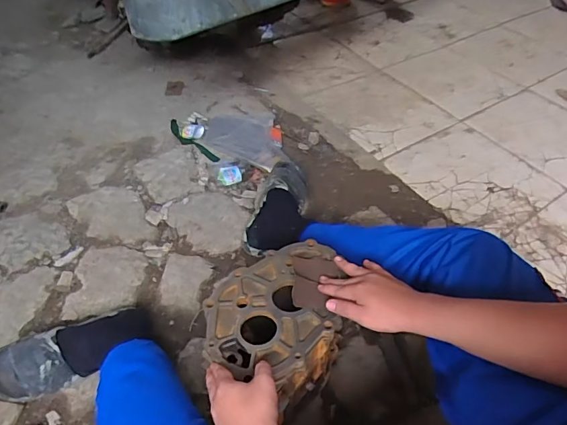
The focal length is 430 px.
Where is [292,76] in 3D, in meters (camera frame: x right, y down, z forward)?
(0.035, -0.500, 1.573)

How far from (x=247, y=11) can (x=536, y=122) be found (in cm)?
115.5

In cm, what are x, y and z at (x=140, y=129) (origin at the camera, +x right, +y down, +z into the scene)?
(-44.9, -26.0, 133.5)

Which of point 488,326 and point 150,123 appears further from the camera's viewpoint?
point 150,123

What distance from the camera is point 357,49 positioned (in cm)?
174.4

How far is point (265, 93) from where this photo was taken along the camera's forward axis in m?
1.479

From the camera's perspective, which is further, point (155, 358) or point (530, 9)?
point (530, 9)

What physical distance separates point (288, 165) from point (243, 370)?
63.9 centimetres

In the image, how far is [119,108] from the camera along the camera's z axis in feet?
4.419

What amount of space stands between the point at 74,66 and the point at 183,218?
2.582ft

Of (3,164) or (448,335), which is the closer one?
(448,335)

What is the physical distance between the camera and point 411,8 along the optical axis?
1.947m

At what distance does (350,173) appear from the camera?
1.275 m

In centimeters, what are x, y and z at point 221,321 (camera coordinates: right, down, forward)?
(-9.9, 17.4, 68.0)

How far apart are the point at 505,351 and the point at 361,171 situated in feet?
2.707

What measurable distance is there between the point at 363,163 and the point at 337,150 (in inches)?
3.64

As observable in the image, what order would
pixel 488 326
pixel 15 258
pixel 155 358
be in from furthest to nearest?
pixel 15 258, pixel 155 358, pixel 488 326

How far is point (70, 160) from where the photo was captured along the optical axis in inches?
48.51

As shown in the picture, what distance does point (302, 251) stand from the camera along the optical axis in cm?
77.0

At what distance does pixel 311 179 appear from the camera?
1254 mm

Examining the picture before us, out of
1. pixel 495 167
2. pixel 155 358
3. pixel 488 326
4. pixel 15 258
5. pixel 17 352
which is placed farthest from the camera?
pixel 495 167

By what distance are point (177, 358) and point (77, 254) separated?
37.4 centimetres

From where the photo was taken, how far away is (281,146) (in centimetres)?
131.7
